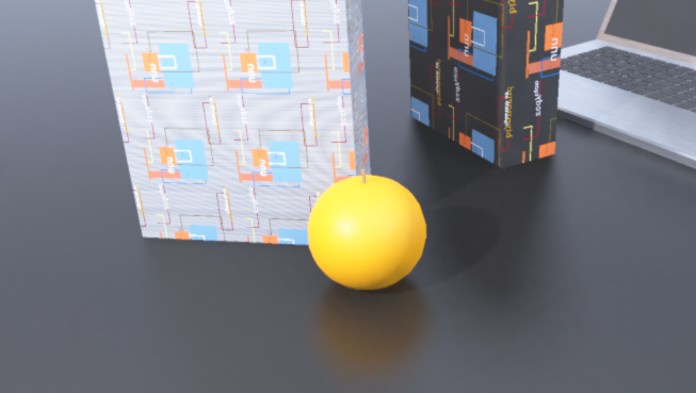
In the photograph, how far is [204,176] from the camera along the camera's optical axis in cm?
60.6

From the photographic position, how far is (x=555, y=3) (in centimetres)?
67.2

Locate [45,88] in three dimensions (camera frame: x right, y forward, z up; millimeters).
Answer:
(-399, 1022, 142)

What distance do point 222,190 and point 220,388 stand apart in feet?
0.602

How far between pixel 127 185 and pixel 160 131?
6.37 inches

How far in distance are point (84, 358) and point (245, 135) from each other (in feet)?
0.634

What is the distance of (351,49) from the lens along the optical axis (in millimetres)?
546

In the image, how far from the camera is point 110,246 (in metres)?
0.635

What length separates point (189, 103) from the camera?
0.579 metres

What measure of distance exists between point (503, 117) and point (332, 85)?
0.210 m

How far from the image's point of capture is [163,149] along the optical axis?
0.602m

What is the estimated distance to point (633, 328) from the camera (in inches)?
19.63

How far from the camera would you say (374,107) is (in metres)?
0.887

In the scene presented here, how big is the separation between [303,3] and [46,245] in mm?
302

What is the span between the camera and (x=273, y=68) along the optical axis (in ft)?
1.816

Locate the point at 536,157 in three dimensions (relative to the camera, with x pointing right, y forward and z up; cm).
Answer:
(17.8, 73.2, 3.7)

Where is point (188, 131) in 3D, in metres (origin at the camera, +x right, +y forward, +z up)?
(-0.122, 0.591, 0.050)
